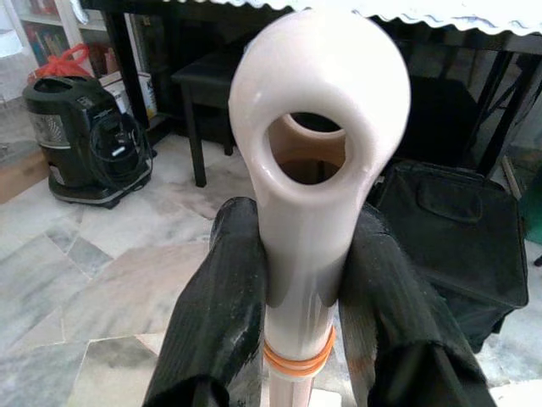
Work out how far the spot at (x=42, y=231) is from the camera's viewpoint. Report lengths in inches.
=> 45.6
Work out how far the spot at (x=326, y=275) is from the camera's viewpoint. Report lengths in inches.
=> 3.1
Work out how far the spot at (x=293, y=203) is from the camera's viewpoint. Report lengths in inches.
=> 2.5
Work out how far the spot at (x=38, y=114) is from the camera's viewpoint. Report lengths in inches.
=> 42.4
Work out how far the spot at (x=193, y=232) is from the camera's viewpoint. Report lengths in inches.
=> 45.3
